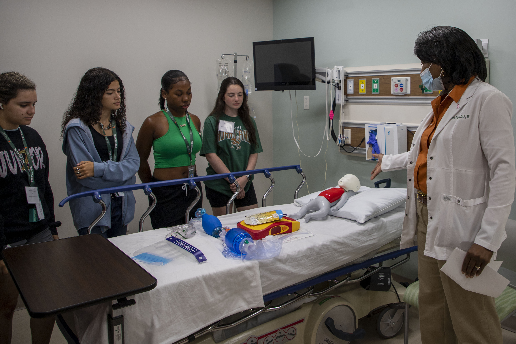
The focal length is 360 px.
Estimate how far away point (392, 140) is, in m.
2.77
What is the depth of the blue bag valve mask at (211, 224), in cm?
177.5
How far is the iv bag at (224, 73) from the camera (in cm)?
352.3
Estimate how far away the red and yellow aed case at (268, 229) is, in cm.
179.5
